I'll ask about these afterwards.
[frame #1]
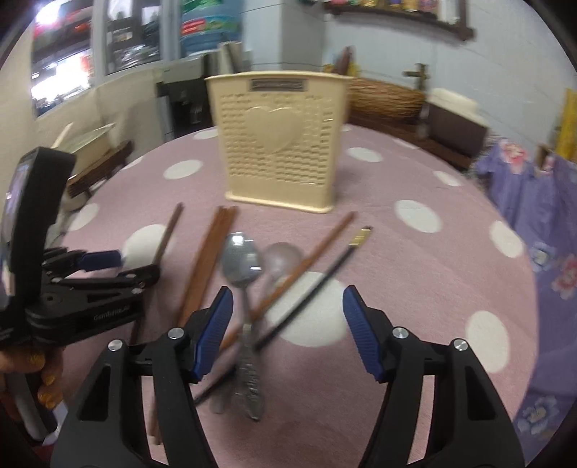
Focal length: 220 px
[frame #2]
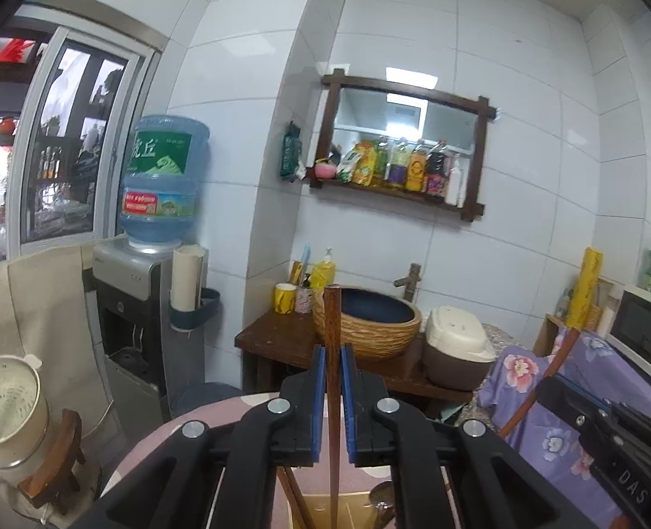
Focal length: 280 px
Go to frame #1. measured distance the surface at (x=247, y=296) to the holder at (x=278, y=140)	15.1 centimeters
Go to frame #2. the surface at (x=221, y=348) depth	96.4 centimeters
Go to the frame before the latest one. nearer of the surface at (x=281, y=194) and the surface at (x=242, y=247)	the surface at (x=242, y=247)
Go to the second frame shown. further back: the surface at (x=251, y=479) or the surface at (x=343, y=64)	the surface at (x=343, y=64)
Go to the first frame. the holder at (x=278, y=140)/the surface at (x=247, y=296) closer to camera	the surface at (x=247, y=296)
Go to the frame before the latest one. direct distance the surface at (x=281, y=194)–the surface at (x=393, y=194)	17.1 centimeters
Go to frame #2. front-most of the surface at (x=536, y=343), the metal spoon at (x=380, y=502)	the metal spoon at (x=380, y=502)
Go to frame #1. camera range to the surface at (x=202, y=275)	18.7 centimeters
